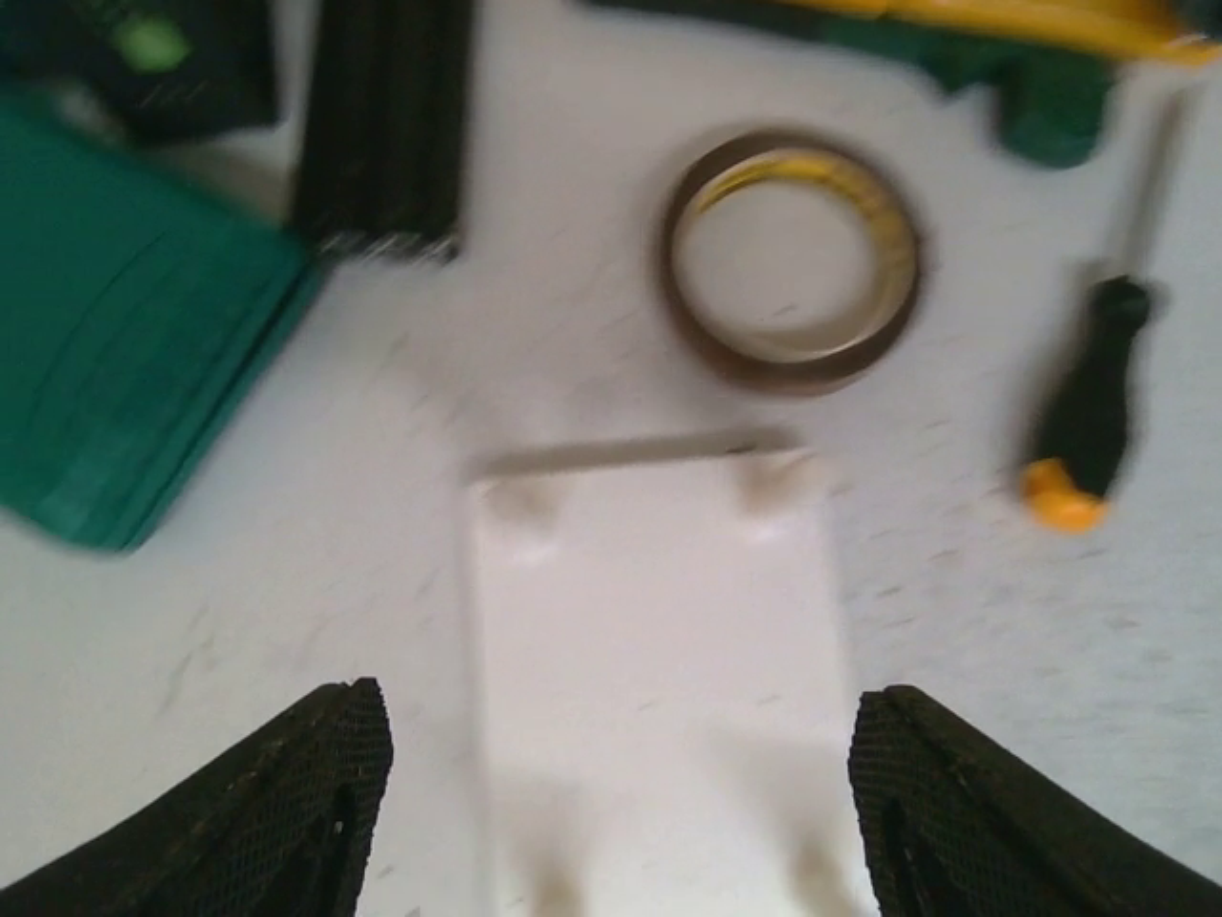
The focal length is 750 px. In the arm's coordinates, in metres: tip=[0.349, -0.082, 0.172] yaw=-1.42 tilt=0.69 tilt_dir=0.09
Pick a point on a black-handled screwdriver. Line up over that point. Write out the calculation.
Black-handled screwdriver: pixel (1079, 447)
Where the gripper would land: (612, 683)
Gap right in the picture ≈ 0.156 m
Gap up in the picture ≈ 0.074 m
Picture right, in the arm's axes = (cos(yaw), sin(yaw)) = (cos(-1.42), sin(-1.42)) = (0.150, -0.989)
Picture up, in the arm's axes = (-sin(yaw), cos(yaw)) = (0.989, 0.150)
Move = gap right × picture right + gap up × picture up = 0.156 × (0.150, -0.989) + 0.074 × (0.989, 0.150) = (0.097, -0.143) m
New position = tip + move = (0.349, -0.082) + (0.097, -0.143) = (0.446, -0.225) m
Length of the move = √(0.097² + (-0.143)²) = 0.173 m
Lined up before moving (within 0.02 m)? 0.173 ≥ 0.02, so no
